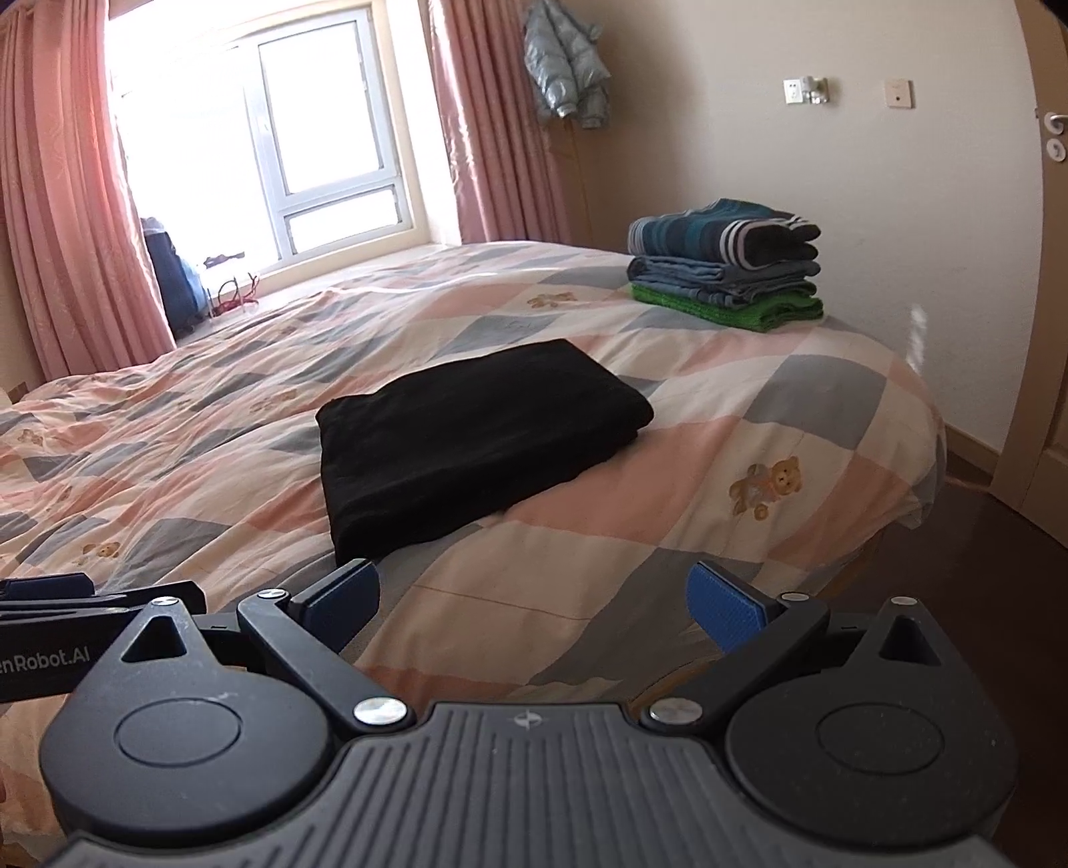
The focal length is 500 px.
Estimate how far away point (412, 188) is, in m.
2.57
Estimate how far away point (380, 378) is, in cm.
70.2
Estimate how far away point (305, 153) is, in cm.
227.5
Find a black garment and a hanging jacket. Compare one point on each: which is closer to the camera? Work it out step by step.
Black garment: at (478, 435), depth ≈ 42.0 cm
Hanging jacket: at (565, 64), depth ≈ 158.0 cm
Compare the depths: 42.0 < 158.0
Closer: black garment
